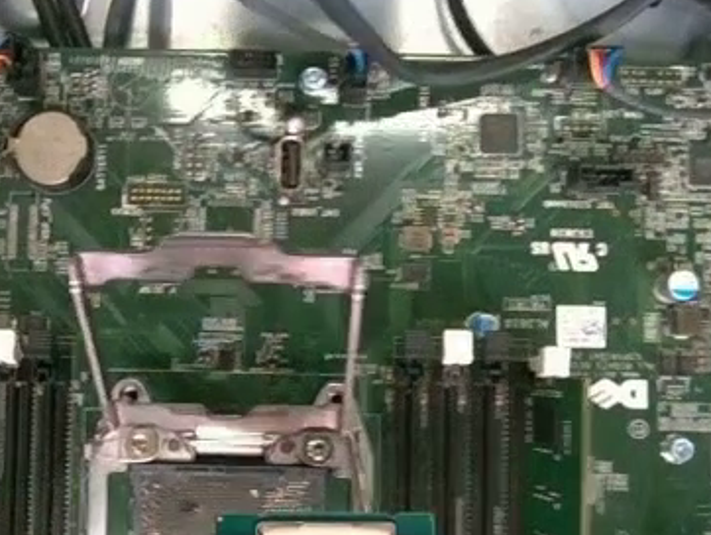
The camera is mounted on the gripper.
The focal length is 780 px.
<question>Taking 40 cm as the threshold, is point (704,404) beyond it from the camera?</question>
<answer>nope</answer>
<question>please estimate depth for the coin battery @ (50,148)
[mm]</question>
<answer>206</answer>
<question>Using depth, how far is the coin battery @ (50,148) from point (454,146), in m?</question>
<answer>0.110</answer>
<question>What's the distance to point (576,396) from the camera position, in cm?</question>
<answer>18.5</answer>
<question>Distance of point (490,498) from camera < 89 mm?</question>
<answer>nope</answer>
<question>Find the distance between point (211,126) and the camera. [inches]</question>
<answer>8.5</answer>
